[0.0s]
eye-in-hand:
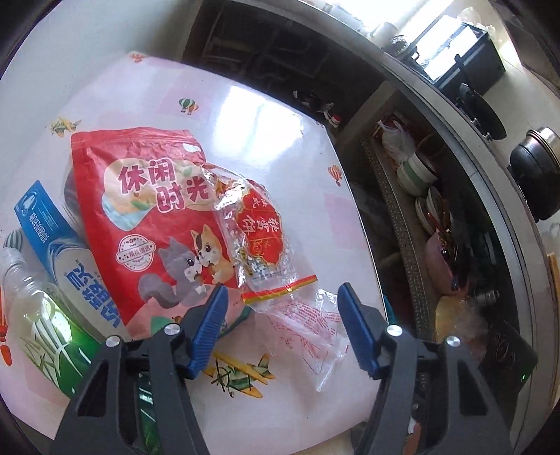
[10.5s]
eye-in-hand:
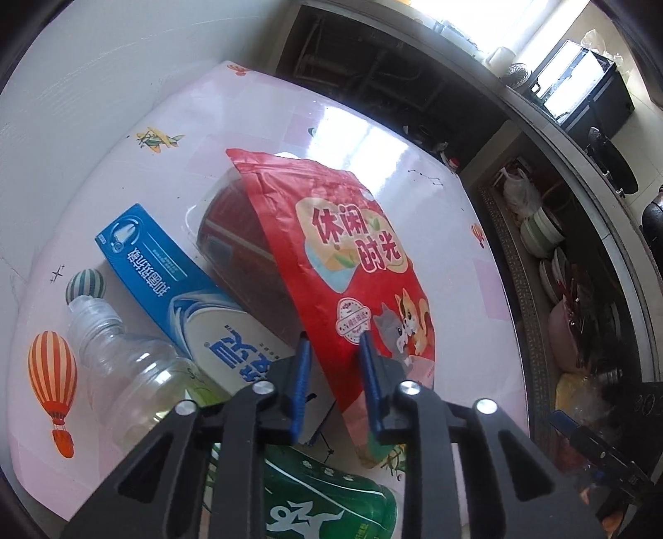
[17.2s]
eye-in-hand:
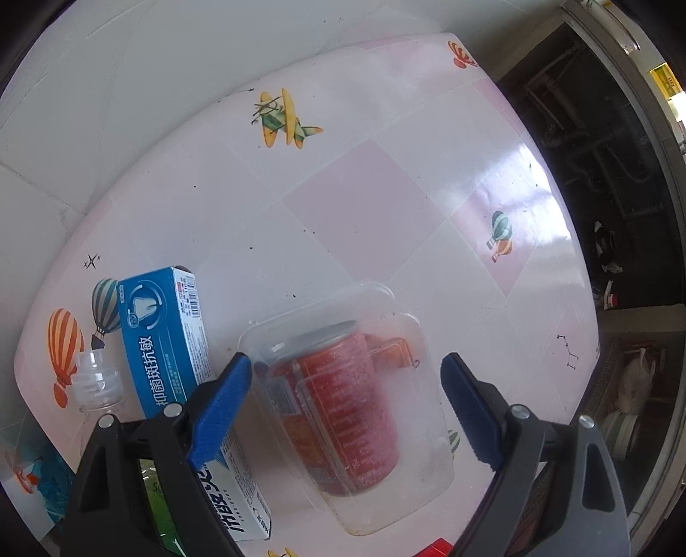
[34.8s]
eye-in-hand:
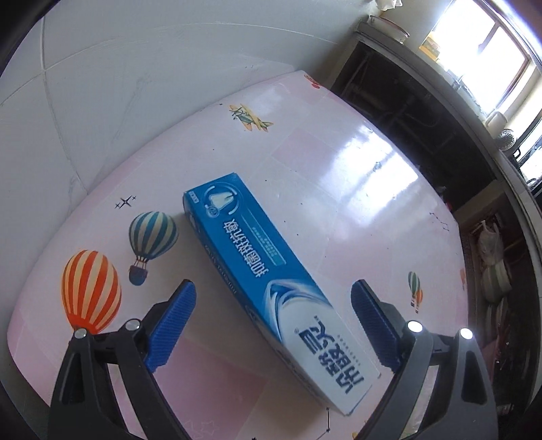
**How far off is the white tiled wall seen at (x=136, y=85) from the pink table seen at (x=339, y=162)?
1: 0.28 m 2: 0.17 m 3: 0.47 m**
1

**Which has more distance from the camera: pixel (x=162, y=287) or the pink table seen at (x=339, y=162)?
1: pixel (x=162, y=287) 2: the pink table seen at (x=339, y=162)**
2

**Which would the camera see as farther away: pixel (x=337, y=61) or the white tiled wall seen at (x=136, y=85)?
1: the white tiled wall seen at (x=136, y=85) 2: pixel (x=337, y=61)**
2

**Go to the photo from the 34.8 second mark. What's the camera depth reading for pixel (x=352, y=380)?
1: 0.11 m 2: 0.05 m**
1

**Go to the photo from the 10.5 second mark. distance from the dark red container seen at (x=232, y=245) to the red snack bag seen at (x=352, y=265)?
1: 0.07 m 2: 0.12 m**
1

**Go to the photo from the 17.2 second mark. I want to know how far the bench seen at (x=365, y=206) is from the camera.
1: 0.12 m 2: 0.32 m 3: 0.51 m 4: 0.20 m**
4

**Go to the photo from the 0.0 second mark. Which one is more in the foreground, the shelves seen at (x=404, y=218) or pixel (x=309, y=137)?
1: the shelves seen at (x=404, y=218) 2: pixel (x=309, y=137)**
2

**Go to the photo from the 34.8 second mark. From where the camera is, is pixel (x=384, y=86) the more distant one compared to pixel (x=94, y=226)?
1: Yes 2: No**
1

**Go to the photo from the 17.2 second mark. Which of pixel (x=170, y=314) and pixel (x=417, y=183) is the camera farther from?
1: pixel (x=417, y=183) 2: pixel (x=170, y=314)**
1

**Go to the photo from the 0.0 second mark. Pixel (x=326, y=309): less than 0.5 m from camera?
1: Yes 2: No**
1

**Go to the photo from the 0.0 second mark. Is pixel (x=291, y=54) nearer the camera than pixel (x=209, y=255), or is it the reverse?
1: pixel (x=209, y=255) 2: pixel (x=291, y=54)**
1

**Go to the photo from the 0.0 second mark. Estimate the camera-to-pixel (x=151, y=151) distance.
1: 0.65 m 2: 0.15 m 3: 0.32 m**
2

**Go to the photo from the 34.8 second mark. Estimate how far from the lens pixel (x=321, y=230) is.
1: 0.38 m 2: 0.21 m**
2

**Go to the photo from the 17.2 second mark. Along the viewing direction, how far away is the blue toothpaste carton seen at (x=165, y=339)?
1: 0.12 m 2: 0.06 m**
1

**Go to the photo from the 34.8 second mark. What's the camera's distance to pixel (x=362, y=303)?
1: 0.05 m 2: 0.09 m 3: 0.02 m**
2

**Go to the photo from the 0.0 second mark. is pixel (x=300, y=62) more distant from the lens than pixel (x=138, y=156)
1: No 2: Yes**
2

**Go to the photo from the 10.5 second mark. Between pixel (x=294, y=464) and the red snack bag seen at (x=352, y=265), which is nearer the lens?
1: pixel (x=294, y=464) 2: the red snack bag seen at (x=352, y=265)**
1

